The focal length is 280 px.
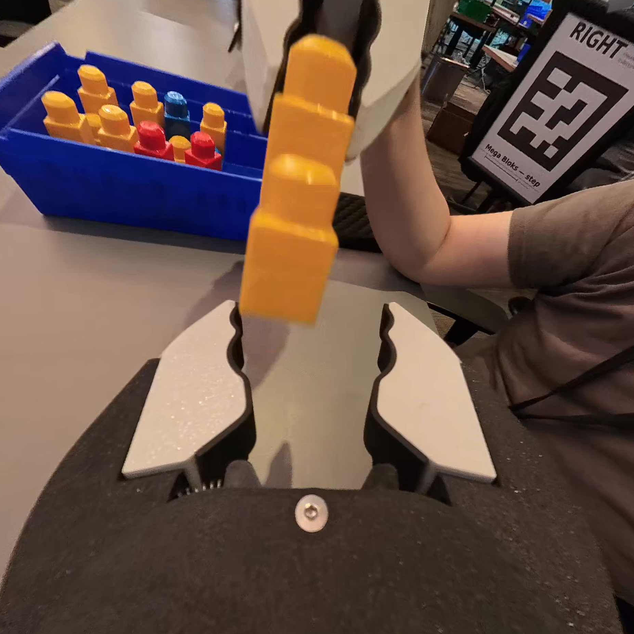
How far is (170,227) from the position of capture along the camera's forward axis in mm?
354

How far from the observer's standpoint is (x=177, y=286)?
1.049 ft

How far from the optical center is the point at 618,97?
19.75 inches

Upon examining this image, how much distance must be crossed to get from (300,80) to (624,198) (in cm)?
37.2

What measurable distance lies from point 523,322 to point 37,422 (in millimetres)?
535

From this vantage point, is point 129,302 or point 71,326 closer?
point 71,326

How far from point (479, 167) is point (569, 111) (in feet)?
0.605

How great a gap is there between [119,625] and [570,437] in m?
0.396

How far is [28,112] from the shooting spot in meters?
0.300

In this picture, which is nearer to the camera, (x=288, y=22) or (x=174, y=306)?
(x=288, y=22)

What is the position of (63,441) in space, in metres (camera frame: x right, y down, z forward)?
(-0.201, 0.098, 0.215)

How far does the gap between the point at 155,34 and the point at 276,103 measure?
1.056 meters

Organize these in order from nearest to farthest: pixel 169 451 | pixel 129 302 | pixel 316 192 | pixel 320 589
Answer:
pixel 320 589 → pixel 169 451 → pixel 316 192 → pixel 129 302

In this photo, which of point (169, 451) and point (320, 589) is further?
point (169, 451)

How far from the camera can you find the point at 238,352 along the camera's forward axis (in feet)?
0.332

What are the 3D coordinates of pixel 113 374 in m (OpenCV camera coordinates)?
(-0.187, 0.053, 0.251)

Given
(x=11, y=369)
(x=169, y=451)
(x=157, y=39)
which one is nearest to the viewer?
(x=169, y=451)

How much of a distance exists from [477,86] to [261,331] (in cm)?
579.8

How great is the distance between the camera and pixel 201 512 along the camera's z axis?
4.9 cm

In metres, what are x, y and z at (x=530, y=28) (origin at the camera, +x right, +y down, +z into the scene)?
(2.782, -3.770, 3.669)

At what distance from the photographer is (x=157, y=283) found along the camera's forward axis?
1.033 feet

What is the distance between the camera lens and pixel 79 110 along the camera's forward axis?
390 millimetres

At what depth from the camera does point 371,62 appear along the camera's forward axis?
11.8 cm
